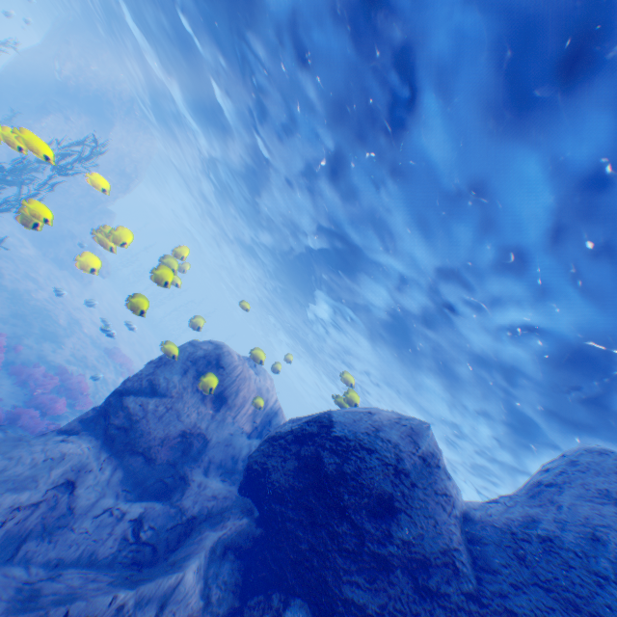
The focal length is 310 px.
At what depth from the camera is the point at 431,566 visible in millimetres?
4941

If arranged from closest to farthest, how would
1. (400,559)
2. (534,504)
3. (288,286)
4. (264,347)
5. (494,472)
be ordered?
(400,559) < (534,504) < (494,472) < (288,286) < (264,347)

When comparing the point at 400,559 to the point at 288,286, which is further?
the point at 288,286

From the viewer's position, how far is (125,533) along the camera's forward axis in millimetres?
6500

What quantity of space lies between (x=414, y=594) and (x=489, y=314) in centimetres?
706

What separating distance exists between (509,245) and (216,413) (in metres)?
8.63

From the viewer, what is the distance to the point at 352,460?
5.59 meters

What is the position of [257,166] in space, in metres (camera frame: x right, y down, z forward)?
(-2.45, -6.89, 14.95)

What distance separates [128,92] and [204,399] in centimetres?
2742

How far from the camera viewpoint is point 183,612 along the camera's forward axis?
5.08 m

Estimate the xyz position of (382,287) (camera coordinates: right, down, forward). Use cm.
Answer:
(308, -87, 1288)

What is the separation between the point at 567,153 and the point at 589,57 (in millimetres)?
1348

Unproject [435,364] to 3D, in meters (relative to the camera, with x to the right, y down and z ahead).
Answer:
(5.52, 2.46, 13.43)

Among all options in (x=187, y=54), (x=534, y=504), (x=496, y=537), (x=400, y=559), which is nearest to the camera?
(x=400, y=559)

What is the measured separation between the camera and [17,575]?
5199 millimetres

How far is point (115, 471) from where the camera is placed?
23.5 ft

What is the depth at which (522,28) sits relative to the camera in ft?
15.6

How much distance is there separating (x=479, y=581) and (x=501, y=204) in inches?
275

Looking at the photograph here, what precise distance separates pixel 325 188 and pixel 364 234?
2.31 m

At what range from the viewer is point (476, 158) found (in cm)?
652

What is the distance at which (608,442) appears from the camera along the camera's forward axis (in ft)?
27.9

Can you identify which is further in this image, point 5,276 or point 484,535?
point 5,276

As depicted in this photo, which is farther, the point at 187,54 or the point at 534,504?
the point at 187,54
